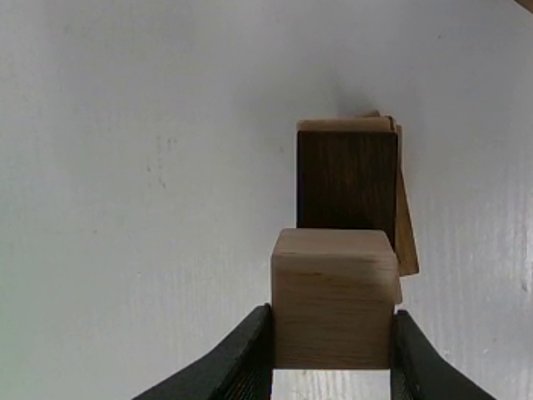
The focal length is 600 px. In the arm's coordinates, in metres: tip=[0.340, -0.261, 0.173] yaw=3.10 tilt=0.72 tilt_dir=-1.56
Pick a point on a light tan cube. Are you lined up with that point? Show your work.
Light tan cube: at (334, 292)
Going straight down, the gripper lands at: (332, 320)
Offset right in the image ≈ 0.001 m
Offset up in the image ≈ 0.007 m
Image right, in the arm's axes = (cos(yaw), sin(yaw)) = (cos(3.10), sin(3.10)) = (-0.999, 0.042)
Image up, in the arm's axes = (-sin(yaw), cos(yaw)) = (-0.042, -0.999)
Move = offset right × image right + offset up × image up = 0.001 × (-0.999, 0.042) + 0.007 × (-0.042, -0.999) = (-0.001, -0.007) m
Goal = tip + move = (0.340, -0.261) + (-0.001, -0.007) = (0.339, -0.268) m
Distance to move = √((-0.001)² + (-0.007)²) = 0.007 m
Lined up (within 0.02 m)? 0.007 < 0.02, so yes
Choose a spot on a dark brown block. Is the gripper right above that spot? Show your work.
Dark brown block: at (346, 180)
Going straight down, the gripper lands at: (332, 320)
Offset right in the image ≈ 0.001 m
Offset up in the image ≈ 0.033 m
Image right, in the arm's axes = (cos(yaw), sin(yaw)) = (cos(3.10), sin(3.10)) = (-0.999, 0.042)
Image up, in the arm's axes = (-sin(yaw), cos(yaw)) = (-0.042, -0.999)
Move = offset right × image right + offset up × image up = 0.001 × (-0.999, 0.042) + 0.033 × (-0.042, -0.999) = (-0.002, -0.033) m
Goal = tip + move = (0.340, -0.261) + (-0.002, -0.033) = (0.338, -0.294) m
Distance to move = √((-0.002)² + (-0.033)²) = 0.033 m
Lined up (within 0.02 m)? 0.033 ≥ 0.02, so no
